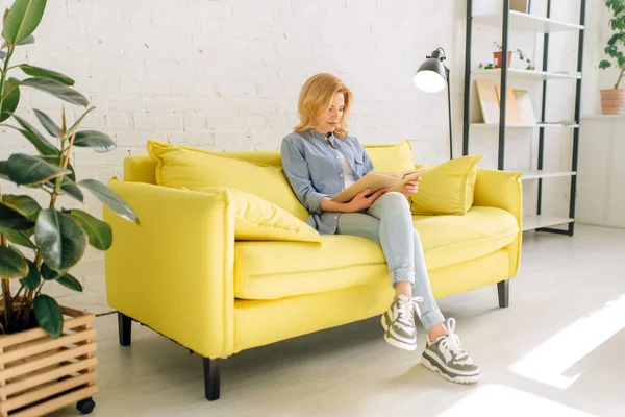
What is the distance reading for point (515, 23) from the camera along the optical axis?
13.9ft

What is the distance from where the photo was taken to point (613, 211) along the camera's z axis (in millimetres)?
5012

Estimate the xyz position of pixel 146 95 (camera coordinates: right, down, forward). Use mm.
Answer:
(-731, -497, 2738)

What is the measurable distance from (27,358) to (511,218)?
199 cm

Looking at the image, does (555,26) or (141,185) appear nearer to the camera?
(141,185)

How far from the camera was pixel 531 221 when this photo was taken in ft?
14.9

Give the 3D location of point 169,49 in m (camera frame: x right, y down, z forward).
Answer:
(-0.64, -0.71, 2.78)

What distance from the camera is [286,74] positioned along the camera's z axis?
10.6 feet

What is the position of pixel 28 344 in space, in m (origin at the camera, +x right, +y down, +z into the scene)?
(-0.76, 0.36, 1.66)

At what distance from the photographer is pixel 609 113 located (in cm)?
491

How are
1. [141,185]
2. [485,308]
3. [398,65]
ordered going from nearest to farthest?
[141,185]
[485,308]
[398,65]

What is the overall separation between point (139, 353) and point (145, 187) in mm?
632

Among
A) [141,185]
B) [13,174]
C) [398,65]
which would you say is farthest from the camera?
[398,65]

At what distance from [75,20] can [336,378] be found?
5.70 feet

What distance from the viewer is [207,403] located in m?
1.86

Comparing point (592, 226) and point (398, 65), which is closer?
point (398, 65)

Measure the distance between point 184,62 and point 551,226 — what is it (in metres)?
3.32

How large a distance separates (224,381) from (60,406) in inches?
20.2

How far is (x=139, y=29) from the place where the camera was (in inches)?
105

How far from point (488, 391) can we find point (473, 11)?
9.83ft

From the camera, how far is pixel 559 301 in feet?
9.55

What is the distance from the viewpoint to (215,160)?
235 cm

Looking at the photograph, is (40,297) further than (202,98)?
No
